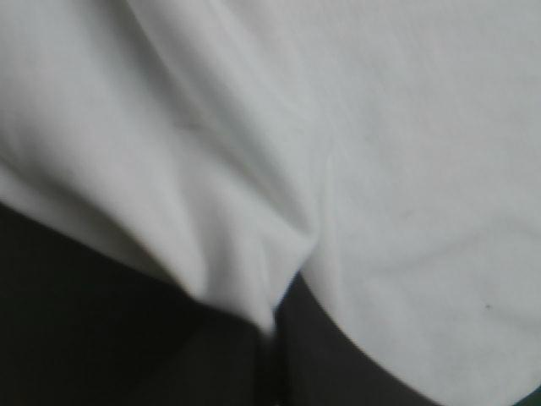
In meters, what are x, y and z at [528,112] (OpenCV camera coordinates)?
(0.094, -0.025, 0.151)

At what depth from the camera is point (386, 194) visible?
132 mm

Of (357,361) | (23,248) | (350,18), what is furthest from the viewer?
(350,18)

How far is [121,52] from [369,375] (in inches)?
3.38

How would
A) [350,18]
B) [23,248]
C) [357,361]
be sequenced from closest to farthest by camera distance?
[357,361] → [23,248] → [350,18]

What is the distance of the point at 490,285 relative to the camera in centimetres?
15.1

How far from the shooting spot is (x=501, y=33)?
145mm

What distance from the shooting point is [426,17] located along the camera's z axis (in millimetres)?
133

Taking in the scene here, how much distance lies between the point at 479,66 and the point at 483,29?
12 mm

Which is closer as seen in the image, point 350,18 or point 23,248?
point 23,248

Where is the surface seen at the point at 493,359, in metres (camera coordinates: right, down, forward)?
(0.082, 0.064, 0.153)

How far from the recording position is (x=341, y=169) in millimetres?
126

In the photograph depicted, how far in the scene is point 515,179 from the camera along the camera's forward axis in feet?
0.497

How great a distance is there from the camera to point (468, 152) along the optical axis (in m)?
0.143

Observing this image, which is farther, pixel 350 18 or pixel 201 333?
pixel 350 18

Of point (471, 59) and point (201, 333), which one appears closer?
point (201, 333)

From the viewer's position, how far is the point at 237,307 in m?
0.090

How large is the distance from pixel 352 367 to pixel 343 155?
70 mm

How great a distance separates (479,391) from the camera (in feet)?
0.497

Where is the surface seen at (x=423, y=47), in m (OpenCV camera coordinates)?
(0.050, -0.043, 0.133)

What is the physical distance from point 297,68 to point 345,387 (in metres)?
0.084

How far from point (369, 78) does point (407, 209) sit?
43 millimetres
